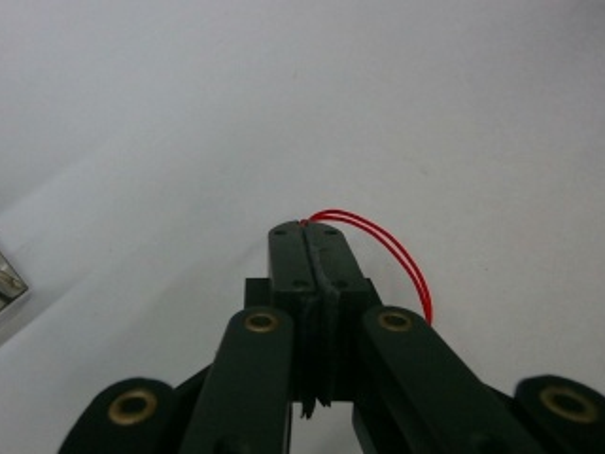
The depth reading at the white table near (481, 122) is 196 mm.
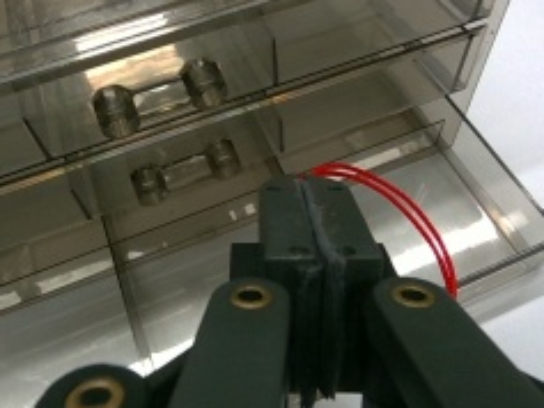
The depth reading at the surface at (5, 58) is 122 mm.
